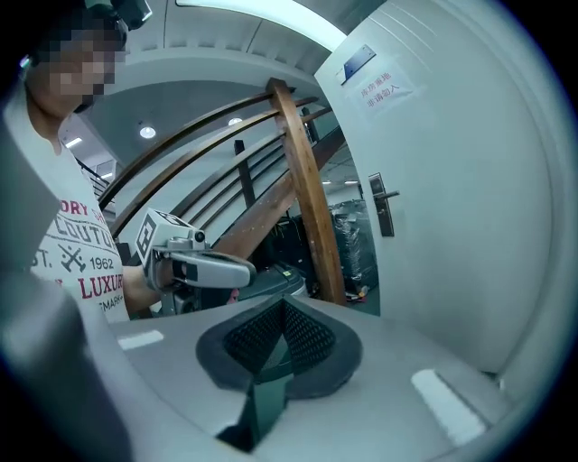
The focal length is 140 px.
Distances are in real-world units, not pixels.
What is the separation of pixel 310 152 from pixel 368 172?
0.514m

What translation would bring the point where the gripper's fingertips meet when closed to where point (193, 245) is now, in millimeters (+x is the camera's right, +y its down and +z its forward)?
(-148, -26, 90)

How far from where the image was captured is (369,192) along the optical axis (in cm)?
68.6

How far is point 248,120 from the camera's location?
80.1cm

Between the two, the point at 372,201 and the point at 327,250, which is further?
the point at 327,250

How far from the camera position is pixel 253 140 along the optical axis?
2.258m

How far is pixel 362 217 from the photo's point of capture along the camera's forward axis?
142.2 cm

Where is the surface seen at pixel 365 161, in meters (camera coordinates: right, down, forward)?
(0.427, -0.376, 0.657)

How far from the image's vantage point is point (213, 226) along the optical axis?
6.405 feet

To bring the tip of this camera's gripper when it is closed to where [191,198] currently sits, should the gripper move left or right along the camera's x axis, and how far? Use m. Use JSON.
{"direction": "left", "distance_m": 0.504}

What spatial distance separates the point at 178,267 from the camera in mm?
149

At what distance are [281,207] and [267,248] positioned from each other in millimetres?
614

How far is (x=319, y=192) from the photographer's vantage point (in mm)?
984

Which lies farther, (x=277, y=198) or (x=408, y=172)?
(x=277, y=198)

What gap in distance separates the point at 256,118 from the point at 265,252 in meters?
1.256

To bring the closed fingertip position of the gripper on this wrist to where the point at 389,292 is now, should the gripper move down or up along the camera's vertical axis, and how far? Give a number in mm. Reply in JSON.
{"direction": "down", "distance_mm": 341}

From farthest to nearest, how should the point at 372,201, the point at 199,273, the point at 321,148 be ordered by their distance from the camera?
the point at 321,148 > the point at 372,201 > the point at 199,273

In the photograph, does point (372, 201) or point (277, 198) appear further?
point (277, 198)

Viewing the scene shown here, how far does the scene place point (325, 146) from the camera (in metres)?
1.327

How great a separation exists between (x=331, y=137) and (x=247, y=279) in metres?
1.809

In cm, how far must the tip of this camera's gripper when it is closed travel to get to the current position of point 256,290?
69.9

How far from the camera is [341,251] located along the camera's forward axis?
4.687 feet

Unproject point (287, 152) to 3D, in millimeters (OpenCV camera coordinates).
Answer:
(-7, -626, 1015)

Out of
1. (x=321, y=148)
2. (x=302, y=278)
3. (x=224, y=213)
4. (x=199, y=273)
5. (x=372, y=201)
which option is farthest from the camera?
(x=224, y=213)

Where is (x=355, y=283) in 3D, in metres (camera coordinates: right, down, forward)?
(0.776, 0.631, 1.435)

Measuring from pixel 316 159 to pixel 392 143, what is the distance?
810 mm

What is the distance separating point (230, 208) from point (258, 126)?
5.776ft
